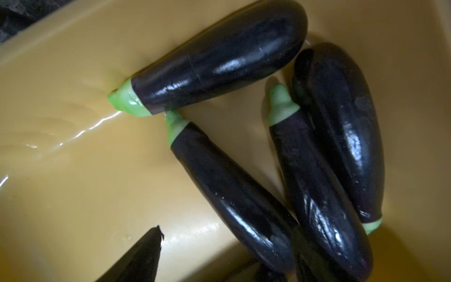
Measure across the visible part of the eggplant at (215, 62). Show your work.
Actual size ≈ 13.9 cm
Edge pixels: (125, 111), (306, 15)
Apparent size = √((306 − 125)² + (111 − 15)²) = 205 px
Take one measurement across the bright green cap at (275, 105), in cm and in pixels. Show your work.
Actual size ≈ 2.5 cm
Edge pixels: (268, 95), (285, 118)
Apparent size = √((285 − 268)² + (118 − 95)²) = 29 px
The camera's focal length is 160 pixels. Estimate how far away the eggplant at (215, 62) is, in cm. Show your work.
Distance from the camera = focal length × actual size / apparent size = 160 × 13.9 / 205 = 10.8 cm
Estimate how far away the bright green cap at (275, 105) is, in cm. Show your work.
Distance from the camera = focal length × actual size / apparent size = 160 × 2.5 / 29 = 13.8 cm
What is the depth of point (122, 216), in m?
0.152
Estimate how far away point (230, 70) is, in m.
0.104
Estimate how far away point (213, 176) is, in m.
0.117
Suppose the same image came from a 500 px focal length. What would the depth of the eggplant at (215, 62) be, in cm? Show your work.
Distance from the camera = focal length × actual size / apparent size = 500 × 13.9 / 205 = 33.9 cm
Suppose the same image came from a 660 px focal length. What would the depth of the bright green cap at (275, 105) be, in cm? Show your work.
Distance from the camera = focal length × actual size / apparent size = 660 × 2.5 / 29 = 56.9 cm
